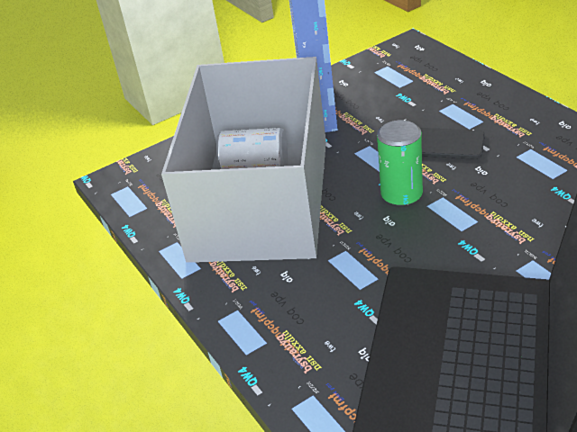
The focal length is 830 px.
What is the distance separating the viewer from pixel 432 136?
1.416 meters

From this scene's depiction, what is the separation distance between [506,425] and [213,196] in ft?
1.628

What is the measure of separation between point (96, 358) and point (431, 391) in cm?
117.3

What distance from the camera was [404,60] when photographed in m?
1.637

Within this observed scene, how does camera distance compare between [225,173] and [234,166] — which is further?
[234,166]

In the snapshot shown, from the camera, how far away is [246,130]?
137.7cm

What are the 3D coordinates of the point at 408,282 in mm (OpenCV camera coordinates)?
(168, 92, 1152)

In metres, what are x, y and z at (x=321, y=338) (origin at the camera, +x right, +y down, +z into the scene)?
(0.044, 0.165, 1.108)

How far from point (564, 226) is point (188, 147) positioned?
579mm

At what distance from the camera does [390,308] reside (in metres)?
1.118

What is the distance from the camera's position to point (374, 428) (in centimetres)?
97.4

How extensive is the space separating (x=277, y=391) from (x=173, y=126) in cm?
180.0

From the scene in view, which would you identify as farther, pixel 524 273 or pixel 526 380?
pixel 524 273

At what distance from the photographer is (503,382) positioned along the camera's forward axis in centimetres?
100.3

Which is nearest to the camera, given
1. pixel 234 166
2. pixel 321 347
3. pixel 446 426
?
pixel 446 426

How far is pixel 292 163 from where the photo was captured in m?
1.415

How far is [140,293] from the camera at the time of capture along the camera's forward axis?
84.18 inches
